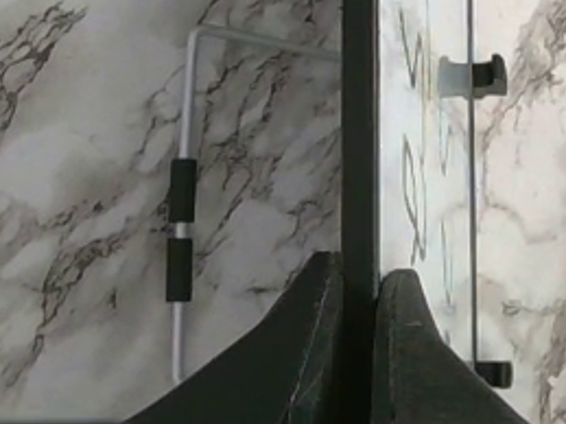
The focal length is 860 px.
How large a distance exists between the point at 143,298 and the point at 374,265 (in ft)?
0.778

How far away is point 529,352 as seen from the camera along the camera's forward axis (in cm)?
45.7

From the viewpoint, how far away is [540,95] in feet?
1.568

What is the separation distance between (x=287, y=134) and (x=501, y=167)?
0.446 feet

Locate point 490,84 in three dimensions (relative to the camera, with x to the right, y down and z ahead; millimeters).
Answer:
(106, -65, 426)

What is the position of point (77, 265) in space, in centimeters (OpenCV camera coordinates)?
(-7.7, 2.0, 33.9)

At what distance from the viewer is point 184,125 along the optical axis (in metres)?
0.363

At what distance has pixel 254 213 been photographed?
377mm

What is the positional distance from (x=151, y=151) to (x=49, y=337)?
0.082 metres

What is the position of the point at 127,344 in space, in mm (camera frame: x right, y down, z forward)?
(-60, 51, 346)

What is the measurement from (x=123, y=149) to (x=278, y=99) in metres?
0.076

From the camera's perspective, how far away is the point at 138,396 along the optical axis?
13.65 inches

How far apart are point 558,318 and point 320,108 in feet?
0.623

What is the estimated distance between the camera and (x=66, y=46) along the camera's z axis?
34.3cm

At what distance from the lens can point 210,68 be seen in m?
0.372

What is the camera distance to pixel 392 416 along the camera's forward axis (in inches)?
3.24

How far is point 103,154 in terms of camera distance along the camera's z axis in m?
0.348

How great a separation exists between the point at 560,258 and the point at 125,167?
0.256 meters
